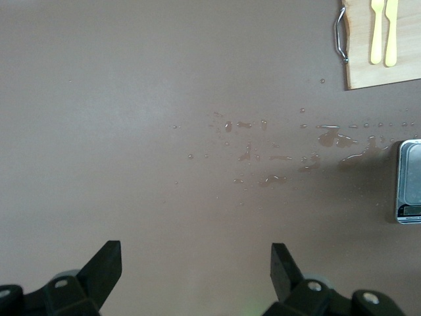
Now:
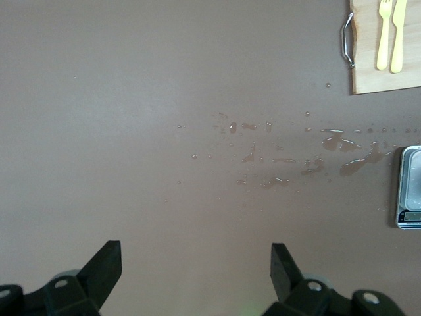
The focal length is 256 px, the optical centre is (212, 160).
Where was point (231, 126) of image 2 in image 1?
[226, 125]
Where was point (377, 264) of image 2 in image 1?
[378, 259]
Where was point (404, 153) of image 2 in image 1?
[401, 147]
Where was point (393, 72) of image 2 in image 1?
[387, 65]
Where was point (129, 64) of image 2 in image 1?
[123, 67]
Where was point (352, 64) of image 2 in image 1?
[346, 59]
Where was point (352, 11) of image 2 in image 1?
[344, 6]
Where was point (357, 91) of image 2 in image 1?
[352, 86]
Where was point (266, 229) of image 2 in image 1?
[264, 227]
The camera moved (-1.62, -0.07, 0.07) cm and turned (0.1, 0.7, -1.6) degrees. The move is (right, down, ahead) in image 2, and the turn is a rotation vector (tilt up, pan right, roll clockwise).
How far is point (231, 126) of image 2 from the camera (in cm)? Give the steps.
Match in image 1: (226, 125)
Lens distortion: small
Without the rotation = (226, 125) rotated by (-0.1, -0.7, 1.6) degrees = (224, 126)
Shift in x = 224 - 231 = -7 px, too small to triangulate
Depth ≈ 60.0 cm
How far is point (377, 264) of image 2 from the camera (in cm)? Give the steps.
Match in image 1: (378, 259)
Lens distortion: small
Without the rotation = (378, 259) rotated by (-0.1, -0.7, 1.6) degrees = (371, 263)
Shift in x = 371 - 377 = -6 px, too small to triangulate
Depth ≈ 65.1 cm
